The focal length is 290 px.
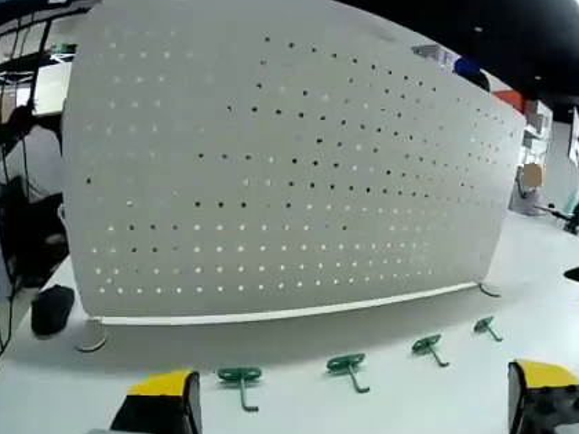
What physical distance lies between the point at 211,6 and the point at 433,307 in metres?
0.524

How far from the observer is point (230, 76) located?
274 mm

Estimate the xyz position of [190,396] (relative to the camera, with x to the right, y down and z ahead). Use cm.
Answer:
(-4.0, 6.4, 9.0)

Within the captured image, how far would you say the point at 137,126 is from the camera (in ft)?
0.861

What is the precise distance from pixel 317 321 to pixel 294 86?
29.7 centimetres

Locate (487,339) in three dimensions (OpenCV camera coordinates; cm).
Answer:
(28.4, 18.1, 32.8)

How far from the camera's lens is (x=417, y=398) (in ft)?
0.785

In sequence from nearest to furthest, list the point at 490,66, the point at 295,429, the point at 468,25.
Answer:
the point at 295,429
the point at 468,25
the point at 490,66

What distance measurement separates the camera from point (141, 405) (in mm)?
75

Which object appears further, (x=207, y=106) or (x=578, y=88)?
(x=578, y=88)

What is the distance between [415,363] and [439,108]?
34.5 centimetres

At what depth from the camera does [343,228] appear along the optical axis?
1.215 feet

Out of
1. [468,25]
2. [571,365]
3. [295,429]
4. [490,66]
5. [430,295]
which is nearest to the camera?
[295,429]

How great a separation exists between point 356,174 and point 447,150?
0.158 meters

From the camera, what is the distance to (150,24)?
230 millimetres

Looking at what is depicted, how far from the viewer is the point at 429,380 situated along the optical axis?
263 mm

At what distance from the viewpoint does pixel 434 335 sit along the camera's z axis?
12.49 inches

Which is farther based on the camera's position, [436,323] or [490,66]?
[490,66]

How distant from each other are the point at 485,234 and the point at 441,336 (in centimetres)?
24.8

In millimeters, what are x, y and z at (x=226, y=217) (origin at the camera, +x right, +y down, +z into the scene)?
(-70, -1, 320)

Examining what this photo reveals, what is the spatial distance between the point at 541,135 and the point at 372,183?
4.740 meters

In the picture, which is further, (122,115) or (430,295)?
(430,295)

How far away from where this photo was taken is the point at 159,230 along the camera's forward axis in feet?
0.990
